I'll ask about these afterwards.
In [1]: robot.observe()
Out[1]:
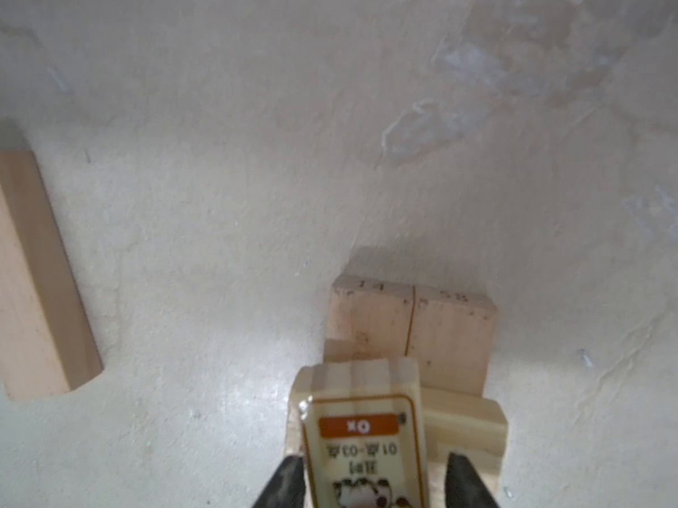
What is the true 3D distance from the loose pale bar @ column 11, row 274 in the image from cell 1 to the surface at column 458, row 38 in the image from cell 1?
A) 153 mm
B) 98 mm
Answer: A
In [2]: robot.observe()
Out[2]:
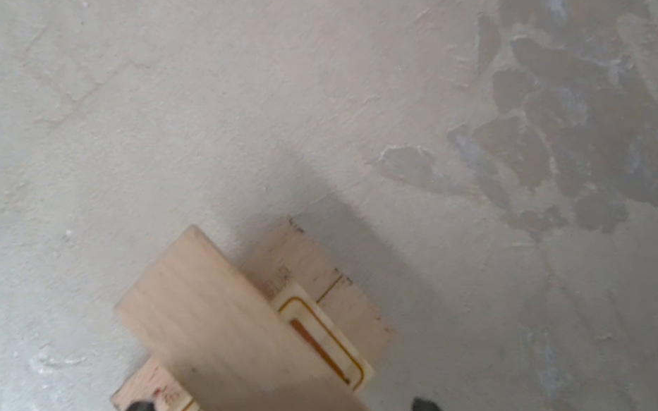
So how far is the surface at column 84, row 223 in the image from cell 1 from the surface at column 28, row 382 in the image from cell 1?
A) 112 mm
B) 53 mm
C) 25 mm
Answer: B
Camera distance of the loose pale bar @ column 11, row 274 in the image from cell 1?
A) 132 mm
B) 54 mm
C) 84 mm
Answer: A
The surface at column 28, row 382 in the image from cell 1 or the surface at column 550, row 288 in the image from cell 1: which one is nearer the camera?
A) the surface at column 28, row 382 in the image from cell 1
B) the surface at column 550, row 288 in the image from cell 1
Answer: B
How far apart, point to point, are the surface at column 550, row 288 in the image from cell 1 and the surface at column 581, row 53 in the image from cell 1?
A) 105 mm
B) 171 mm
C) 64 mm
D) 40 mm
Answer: C
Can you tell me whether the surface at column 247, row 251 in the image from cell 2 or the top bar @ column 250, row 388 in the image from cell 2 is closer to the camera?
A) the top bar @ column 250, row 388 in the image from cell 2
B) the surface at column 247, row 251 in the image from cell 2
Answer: A
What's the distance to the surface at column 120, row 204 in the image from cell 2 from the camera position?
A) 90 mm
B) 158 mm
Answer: B
